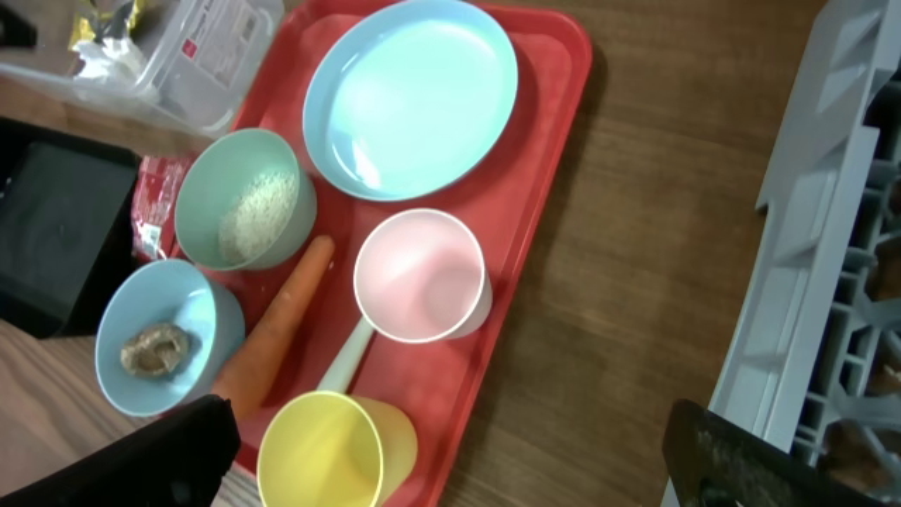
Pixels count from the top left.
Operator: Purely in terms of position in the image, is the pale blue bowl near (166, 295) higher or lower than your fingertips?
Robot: In the image, the pale blue bowl near (166, 295) appears higher than the fingertips.
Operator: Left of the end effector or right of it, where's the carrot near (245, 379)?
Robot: From the hand's current position, the carrot near (245, 379) is to the left.
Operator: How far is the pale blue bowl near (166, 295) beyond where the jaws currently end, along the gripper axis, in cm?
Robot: The axial distance from the jaws to the pale blue bowl near (166, 295) is 26.2 cm.
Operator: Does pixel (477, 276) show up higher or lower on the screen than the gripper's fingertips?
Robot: Pixel (477, 276) is higher in the image.
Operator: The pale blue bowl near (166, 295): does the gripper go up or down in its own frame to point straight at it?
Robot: In gripper coordinates, pointing straight at the pale blue bowl near (166, 295) requires the gripper to move down.
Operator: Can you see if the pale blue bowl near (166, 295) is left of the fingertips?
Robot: Yes.
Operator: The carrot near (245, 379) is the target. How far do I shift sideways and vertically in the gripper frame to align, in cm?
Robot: To center the carrot near (245, 379) on the tool axis, the gripper moves 14.4 cm left and 14.7 cm down.
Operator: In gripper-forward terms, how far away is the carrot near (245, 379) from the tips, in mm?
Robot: Ignoring sideways offset, the carrot near (245, 379) is ahead of the fingertips along the gripper's axis by 185 mm.
